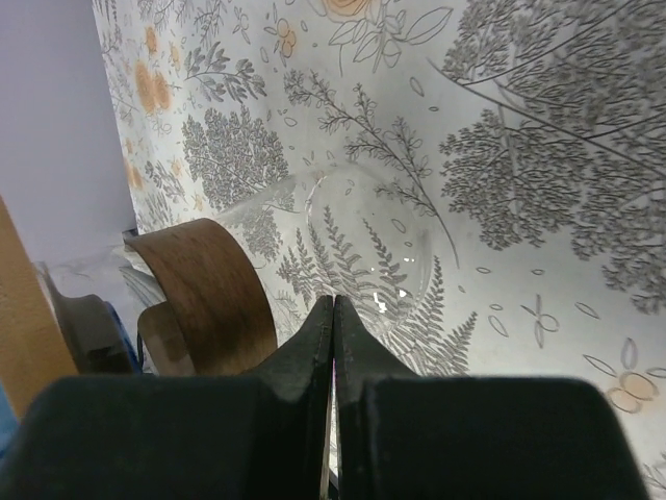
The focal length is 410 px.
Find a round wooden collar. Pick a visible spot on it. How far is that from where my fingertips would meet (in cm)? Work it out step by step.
Where the fingertips would meet: pixel (332, 307), depth ≈ 14.9 cm
Round wooden collar: pixel (204, 273), depth ≈ 12.8 cm
Ahead = object depth - fingertip depth = 12.8 - 14.9 = -2.1 cm
Right of the fingertips ≈ -4.0 cm
Down from the fingertips ≈ -1.3 cm
Straight-line distance = √(ahead² + right² + down²) = √((-2.1)² + (-4.0)² + (-1.3)²) = 4.7 cm
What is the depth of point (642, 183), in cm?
11.1
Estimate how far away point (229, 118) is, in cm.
27.1
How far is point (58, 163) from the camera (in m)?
0.537
